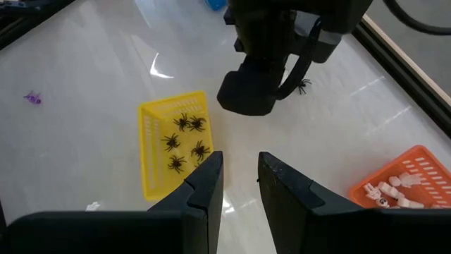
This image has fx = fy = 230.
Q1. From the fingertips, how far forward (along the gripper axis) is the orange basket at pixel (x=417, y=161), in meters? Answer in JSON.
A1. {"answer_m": 0.170}

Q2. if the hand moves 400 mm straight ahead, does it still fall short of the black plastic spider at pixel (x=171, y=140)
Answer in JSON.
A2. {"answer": false}

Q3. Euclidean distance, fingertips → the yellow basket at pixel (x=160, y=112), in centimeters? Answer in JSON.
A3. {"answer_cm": 30.7}

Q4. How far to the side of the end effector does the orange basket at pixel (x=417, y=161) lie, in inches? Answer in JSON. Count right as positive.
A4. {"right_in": 9.7}

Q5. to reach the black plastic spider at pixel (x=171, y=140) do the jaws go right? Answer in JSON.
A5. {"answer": false}

